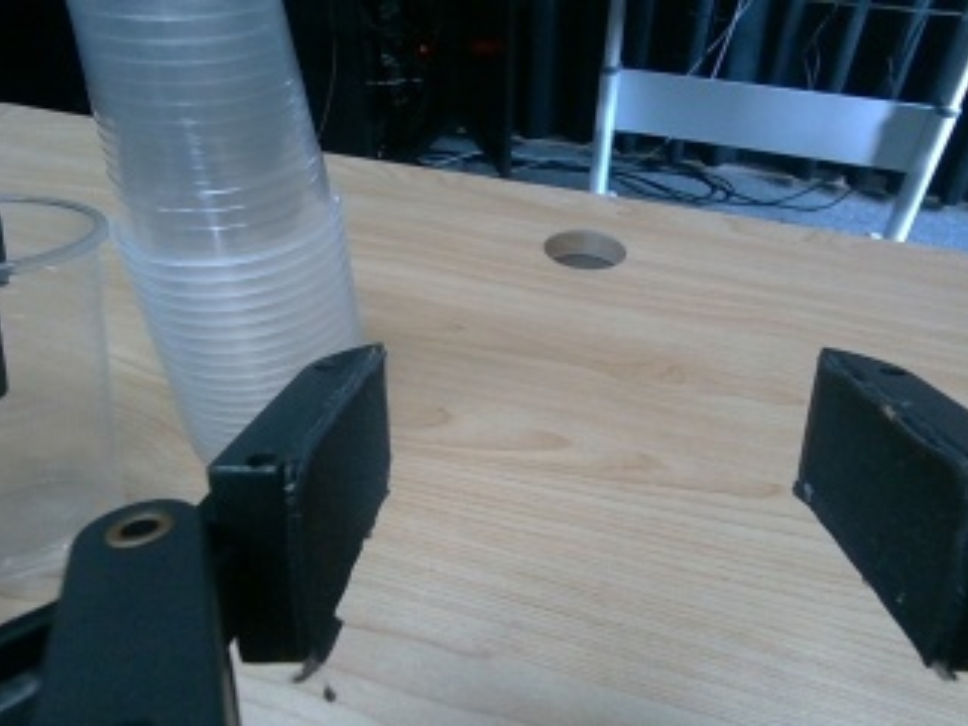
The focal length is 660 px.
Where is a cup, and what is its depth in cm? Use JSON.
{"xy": [4, 467], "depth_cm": 17.7}
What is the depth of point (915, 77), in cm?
175.6
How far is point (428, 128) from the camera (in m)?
1.971
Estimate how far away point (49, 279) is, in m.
0.166
